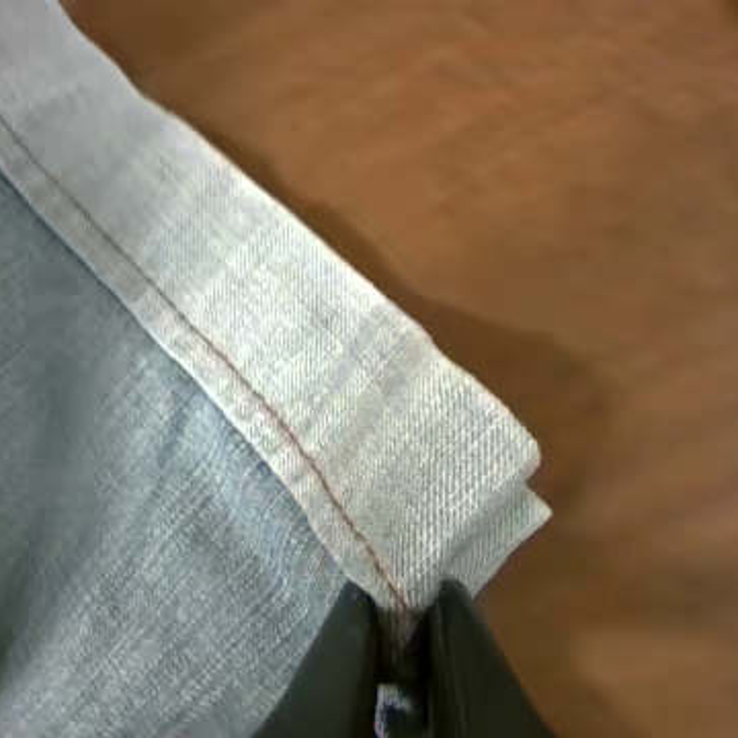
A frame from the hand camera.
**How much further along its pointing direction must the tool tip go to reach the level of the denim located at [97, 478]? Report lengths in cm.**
Roughly 2.9 cm.

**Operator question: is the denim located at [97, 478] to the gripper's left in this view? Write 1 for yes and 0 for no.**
1

